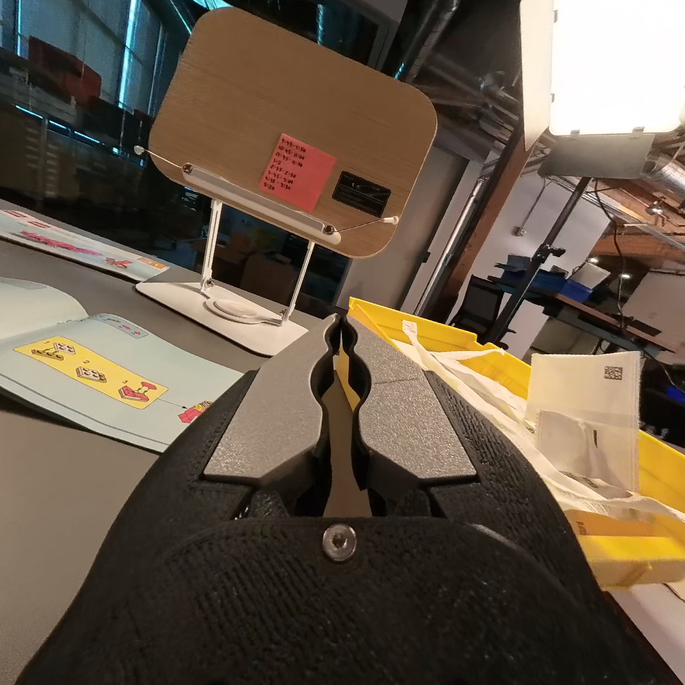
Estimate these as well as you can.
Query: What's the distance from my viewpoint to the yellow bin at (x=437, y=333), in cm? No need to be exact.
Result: 42 cm
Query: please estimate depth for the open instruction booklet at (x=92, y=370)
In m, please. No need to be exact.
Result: 0.21 m
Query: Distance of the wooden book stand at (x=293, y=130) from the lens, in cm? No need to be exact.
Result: 38 cm
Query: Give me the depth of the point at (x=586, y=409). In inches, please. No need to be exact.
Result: 10 in
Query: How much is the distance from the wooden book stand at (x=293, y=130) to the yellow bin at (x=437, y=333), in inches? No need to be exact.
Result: 13 in
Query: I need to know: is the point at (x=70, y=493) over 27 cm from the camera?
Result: no
